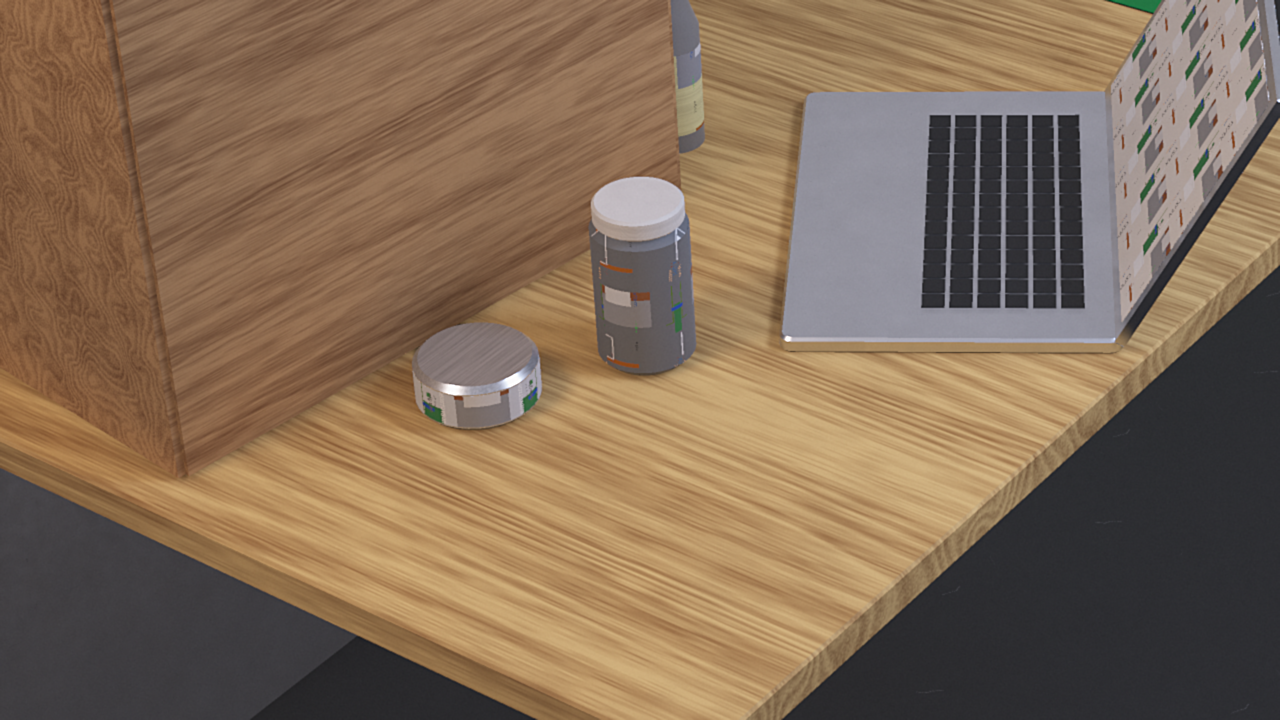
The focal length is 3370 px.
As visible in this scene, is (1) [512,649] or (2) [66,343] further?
(2) [66,343]

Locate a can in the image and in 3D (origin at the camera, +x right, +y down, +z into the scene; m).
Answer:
(476, 376), at (-0.108, 0.011, 2.226)

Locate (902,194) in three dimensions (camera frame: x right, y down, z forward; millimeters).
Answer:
(189, -119, 2432)

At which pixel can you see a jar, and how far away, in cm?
(642, 276), 222.8 cm

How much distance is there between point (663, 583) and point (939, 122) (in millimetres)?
570

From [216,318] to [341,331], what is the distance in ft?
0.375

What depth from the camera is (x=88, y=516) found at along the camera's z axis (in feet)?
10.252

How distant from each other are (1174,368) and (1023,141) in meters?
1.414

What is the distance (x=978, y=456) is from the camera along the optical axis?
2.179m

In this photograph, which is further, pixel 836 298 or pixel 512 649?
pixel 836 298

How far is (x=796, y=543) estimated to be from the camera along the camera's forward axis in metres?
2.113

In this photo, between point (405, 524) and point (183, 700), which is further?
point (183, 700)

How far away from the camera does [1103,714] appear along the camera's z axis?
335.1cm

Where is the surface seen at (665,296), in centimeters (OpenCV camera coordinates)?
(1.7, -4.2, 224.1)

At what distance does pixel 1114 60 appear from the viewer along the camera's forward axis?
8.541ft

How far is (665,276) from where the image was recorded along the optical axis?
2232 mm

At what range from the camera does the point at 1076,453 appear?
372.1cm

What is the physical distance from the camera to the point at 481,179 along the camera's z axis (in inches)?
90.68

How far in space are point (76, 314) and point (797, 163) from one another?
1.862ft
